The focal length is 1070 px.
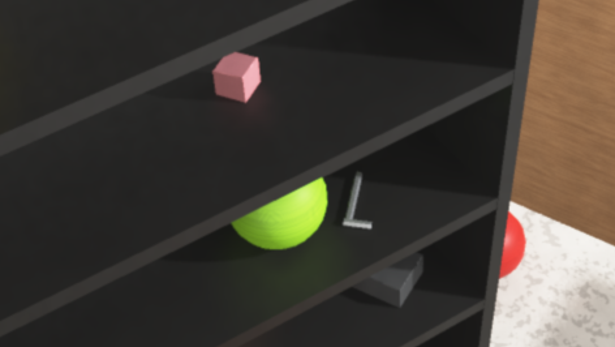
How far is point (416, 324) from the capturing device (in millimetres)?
913

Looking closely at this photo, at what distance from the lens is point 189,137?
70.4 cm

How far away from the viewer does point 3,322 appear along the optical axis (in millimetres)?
612

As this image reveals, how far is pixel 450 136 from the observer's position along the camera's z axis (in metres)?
0.855

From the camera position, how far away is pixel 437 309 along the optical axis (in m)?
0.923

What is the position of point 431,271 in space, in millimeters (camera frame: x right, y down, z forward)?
(109, 87, 950)

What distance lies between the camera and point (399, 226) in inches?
32.12

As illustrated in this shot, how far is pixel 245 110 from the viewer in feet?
2.359

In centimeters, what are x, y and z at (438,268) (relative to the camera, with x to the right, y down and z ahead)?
(11.5, 8.3, 95.3)

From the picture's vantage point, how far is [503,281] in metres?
1.120

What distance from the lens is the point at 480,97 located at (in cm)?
73.2
